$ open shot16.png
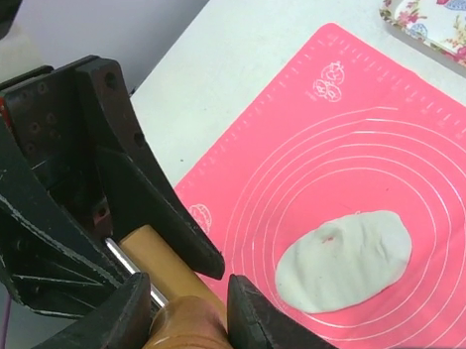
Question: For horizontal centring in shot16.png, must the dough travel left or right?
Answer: Left.

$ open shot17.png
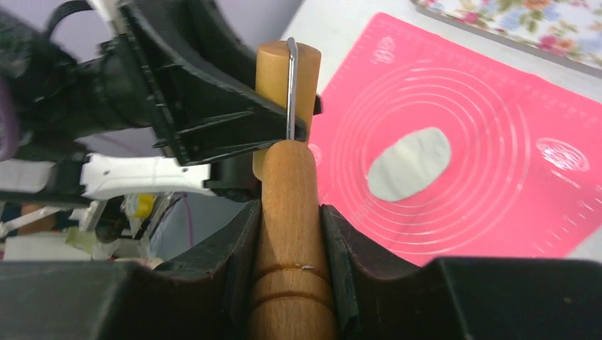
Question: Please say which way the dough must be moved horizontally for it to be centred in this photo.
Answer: Left.

